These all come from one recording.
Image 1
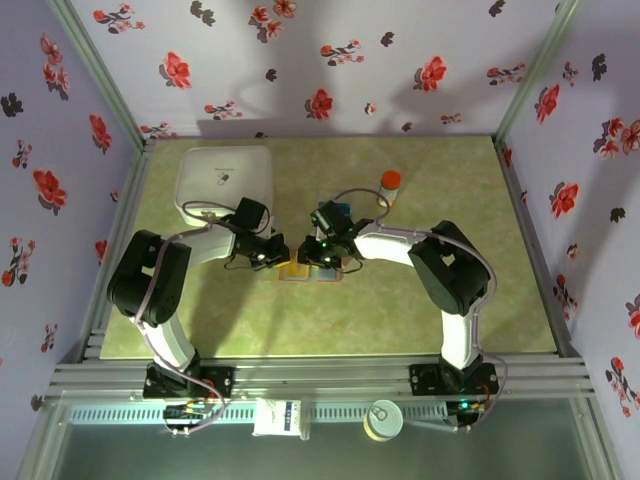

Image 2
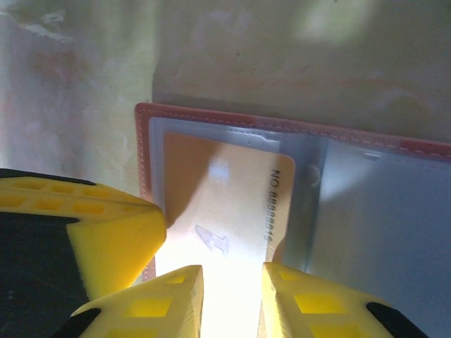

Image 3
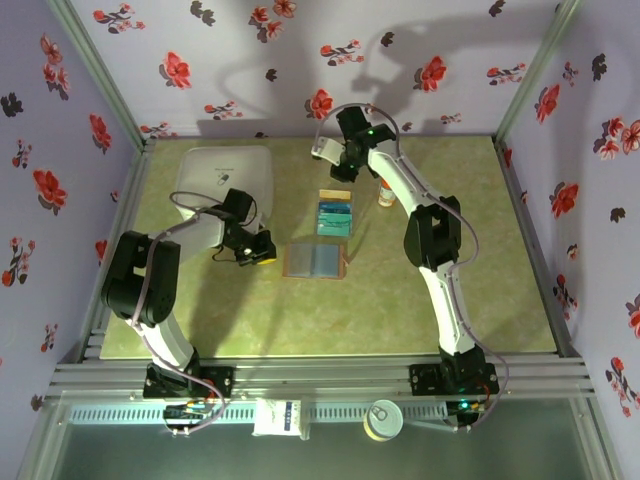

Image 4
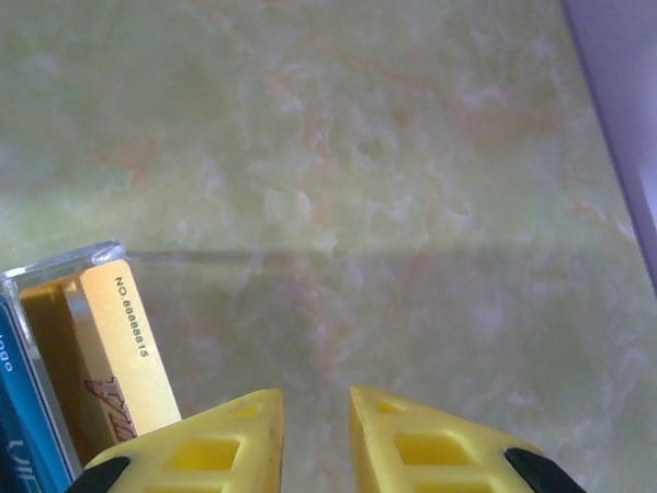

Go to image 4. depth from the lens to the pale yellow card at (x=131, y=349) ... 129 mm.
